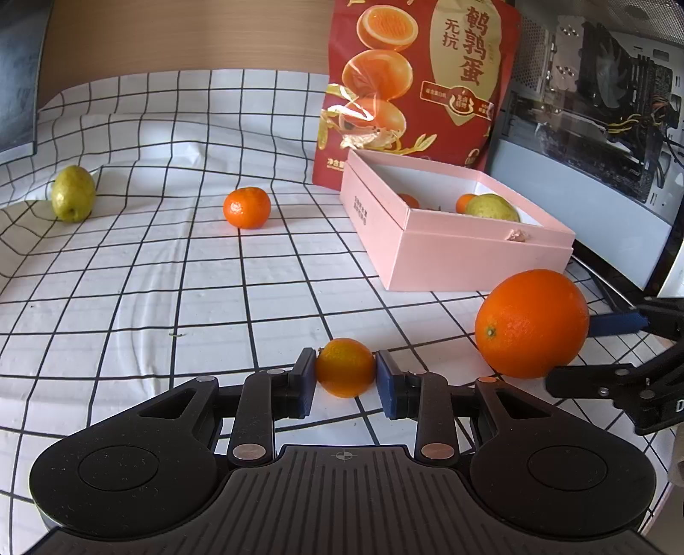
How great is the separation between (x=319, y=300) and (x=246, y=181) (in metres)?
0.24

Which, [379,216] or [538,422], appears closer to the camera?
[538,422]

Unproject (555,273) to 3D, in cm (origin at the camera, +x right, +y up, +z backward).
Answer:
(13.0, 0.5, -16.2)

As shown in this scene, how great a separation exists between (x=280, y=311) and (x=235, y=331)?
0.112ft

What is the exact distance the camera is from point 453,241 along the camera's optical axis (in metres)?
0.23

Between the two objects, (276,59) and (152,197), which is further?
(276,59)

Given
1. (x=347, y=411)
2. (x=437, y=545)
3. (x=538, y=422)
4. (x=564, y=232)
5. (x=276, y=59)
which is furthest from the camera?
(x=276, y=59)

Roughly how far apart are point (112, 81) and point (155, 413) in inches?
18.82

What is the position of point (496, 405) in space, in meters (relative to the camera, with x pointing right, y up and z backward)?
(0.043, -0.034, -0.076)

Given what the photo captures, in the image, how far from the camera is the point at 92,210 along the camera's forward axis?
0.943 feet

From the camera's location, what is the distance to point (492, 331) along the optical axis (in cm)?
16.4

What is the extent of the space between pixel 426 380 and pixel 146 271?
0.726ft

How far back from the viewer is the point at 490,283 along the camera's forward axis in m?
0.26

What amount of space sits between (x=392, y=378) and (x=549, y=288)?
0.369 ft

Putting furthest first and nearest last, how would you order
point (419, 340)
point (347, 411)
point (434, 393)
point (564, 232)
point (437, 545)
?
point (564, 232) > point (419, 340) > point (347, 411) > point (434, 393) > point (437, 545)

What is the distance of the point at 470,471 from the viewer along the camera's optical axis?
53 millimetres

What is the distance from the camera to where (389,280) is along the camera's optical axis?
0.24 m

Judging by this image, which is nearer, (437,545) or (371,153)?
(437,545)

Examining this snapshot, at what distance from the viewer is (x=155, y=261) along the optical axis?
231 millimetres

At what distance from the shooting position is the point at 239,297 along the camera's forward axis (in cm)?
21.1

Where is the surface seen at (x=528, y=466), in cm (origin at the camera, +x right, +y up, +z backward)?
(3.9, -3.9, -5.0)

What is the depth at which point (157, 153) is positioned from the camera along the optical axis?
327 millimetres

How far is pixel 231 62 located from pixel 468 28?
330 millimetres
